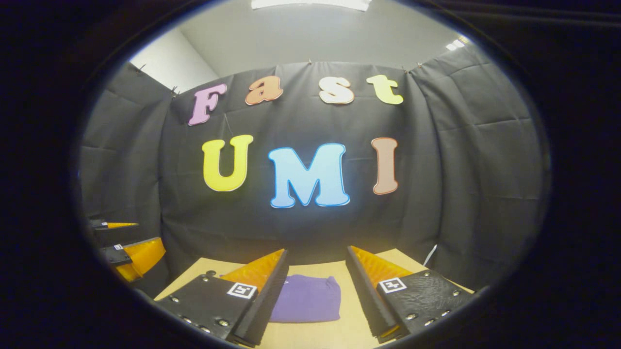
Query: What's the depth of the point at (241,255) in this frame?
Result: Roughly 670 mm from the viewpoint.
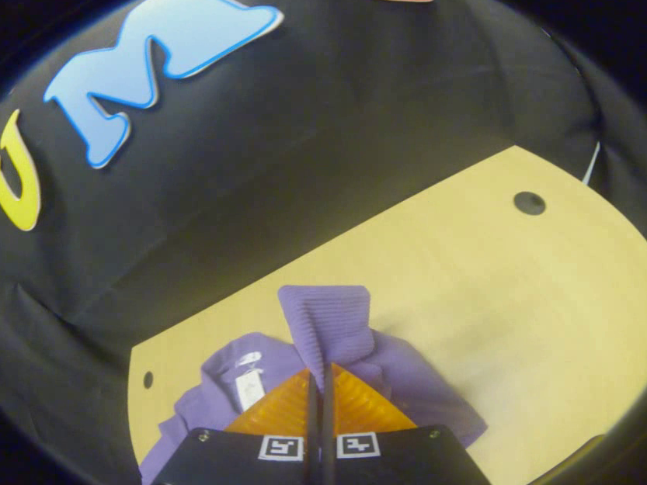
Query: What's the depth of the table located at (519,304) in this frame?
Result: Roughly 229 mm from the viewpoint.
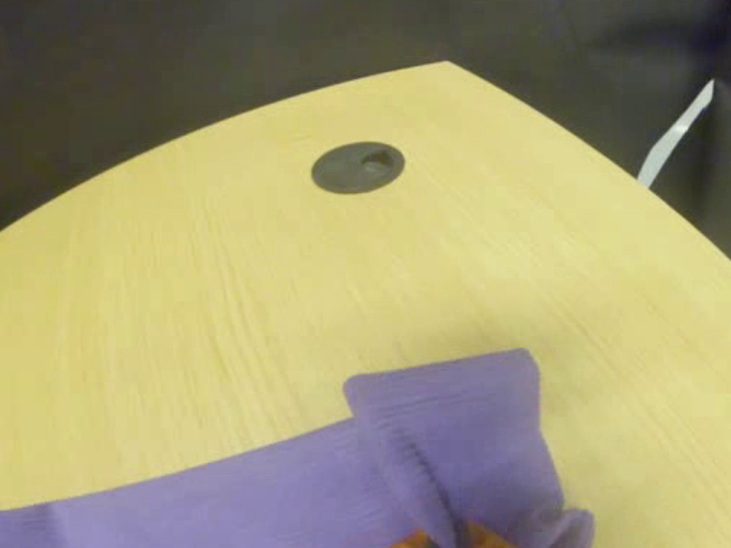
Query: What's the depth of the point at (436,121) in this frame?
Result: Roughly 319 mm from the viewpoint.
